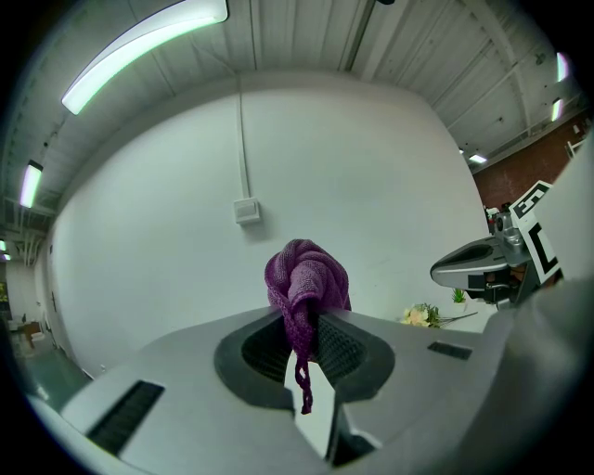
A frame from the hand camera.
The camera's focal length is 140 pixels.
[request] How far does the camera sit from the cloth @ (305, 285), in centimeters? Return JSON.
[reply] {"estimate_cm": 9.7}
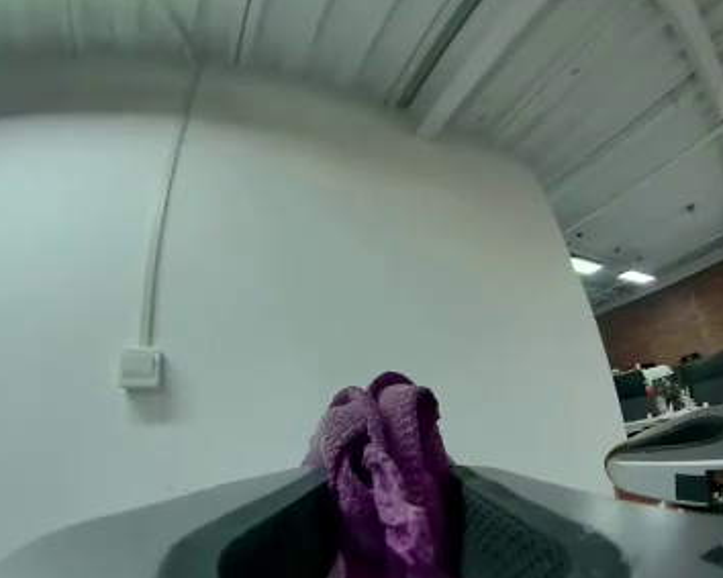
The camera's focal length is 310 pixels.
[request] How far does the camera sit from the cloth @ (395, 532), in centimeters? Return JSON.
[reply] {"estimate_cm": 7.2}
